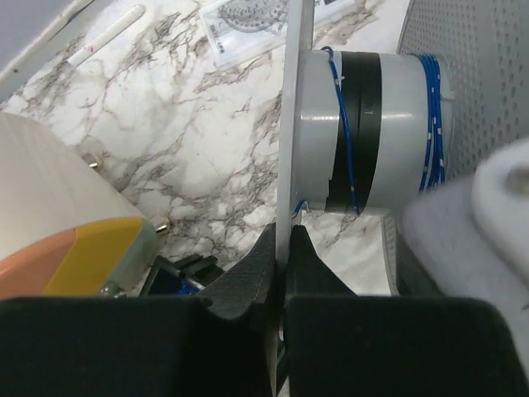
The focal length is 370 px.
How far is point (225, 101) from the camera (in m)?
0.445
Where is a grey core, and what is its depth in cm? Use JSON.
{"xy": [390, 134], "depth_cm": 14.8}
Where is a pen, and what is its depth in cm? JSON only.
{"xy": [108, 35], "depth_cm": 47.2}
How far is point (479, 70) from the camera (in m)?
0.121
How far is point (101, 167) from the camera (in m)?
0.483
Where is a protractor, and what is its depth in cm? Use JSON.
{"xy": [249, 16], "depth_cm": 43.3}
